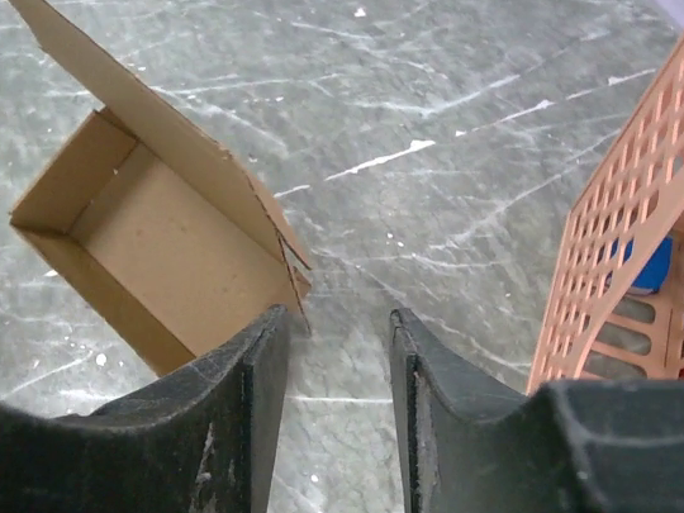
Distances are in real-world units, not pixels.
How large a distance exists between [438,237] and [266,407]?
0.280 meters

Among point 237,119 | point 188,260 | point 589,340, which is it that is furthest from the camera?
point 237,119

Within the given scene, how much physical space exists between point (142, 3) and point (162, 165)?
255 millimetres

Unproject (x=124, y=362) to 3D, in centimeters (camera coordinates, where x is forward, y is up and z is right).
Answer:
(35.2, -7.5, -15.2)

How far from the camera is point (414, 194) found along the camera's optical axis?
399mm

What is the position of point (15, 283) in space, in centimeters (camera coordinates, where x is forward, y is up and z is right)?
(38.6, -2.0, -25.0)

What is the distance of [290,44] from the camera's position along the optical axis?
486 mm

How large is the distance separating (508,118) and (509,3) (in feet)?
0.504

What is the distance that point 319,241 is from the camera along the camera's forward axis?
1.264 feet

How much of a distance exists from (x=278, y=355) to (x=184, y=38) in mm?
457

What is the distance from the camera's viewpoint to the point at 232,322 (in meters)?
0.356

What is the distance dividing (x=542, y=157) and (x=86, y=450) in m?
0.420

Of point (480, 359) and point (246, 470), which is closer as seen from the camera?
point (246, 470)

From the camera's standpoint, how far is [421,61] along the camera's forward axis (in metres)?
0.466

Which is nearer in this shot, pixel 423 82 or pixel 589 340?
pixel 589 340

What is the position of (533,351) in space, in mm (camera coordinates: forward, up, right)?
(335, -65, 131)

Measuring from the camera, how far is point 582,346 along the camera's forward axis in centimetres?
24.2

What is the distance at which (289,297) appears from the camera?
1.164 ft

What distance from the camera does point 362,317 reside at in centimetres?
35.5

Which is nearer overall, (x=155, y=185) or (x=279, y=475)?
(x=279, y=475)

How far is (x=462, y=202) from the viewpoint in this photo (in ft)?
1.288

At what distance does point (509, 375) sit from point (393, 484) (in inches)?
4.10

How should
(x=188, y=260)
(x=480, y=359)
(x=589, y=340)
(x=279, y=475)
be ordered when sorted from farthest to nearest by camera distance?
(x=188, y=260) > (x=480, y=359) > (x=279, y=475) > (x=589, y=340)
